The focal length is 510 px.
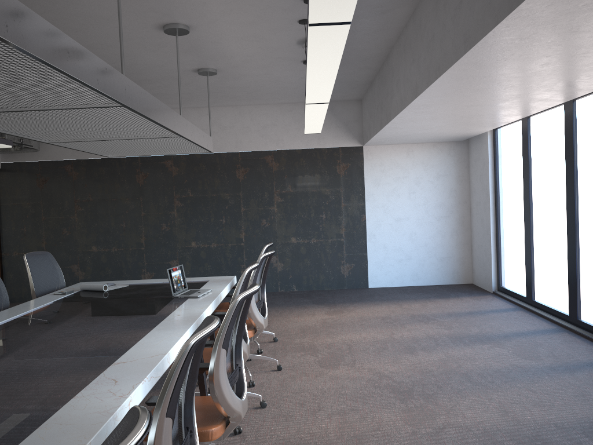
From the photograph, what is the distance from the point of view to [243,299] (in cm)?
263

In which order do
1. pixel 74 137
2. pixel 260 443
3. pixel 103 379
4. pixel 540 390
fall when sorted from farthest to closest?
pixel 74 137 → pixel 540 390 → pixel 260 443 → pixel 103 379

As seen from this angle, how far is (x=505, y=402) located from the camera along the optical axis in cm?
393

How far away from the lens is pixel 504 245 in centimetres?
792

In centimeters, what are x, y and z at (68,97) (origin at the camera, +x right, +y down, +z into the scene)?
(-140, -77, 315)

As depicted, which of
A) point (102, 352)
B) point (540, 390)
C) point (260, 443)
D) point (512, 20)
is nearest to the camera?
point (512, 20)

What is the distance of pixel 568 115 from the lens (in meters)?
5.83

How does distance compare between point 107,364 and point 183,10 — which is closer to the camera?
point 107,364

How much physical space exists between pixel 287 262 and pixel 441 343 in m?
4.10

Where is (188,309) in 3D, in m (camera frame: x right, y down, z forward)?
(-0.91, 0.73, 4.31)

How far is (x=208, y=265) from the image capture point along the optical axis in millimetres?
9249

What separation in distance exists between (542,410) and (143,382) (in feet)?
9.49

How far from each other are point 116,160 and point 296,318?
14.9ft

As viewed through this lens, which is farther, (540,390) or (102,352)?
(540,390)

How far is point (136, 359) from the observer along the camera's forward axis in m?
2.94

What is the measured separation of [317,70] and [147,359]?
206 cm

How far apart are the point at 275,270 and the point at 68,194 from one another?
3.96 m

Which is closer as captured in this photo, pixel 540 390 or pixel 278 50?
pixel 540 390

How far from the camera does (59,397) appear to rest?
240 centimetres

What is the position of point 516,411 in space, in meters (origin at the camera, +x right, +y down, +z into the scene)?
(1.62, 1.39, 3.78)

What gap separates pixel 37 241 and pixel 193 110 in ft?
12.0

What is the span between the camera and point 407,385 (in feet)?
14.4

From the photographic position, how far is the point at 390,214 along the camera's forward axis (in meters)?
9.18
